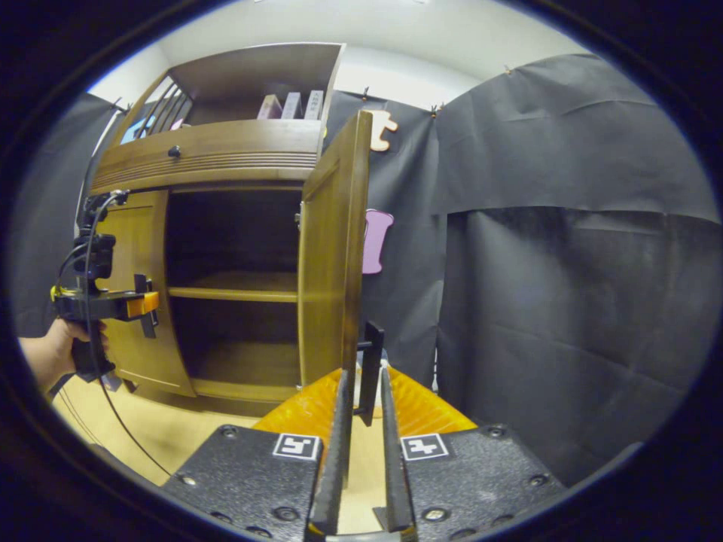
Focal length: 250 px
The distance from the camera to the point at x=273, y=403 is 52.2 centimeters.
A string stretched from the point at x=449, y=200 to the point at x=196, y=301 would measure 108.3 centimeters.
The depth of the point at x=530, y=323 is 56.0 centimeters.
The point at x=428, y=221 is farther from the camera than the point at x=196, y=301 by 44.4 centimeters.
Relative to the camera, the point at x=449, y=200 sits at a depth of 94.2 centimeters.
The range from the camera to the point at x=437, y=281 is 118.1 centimeters.
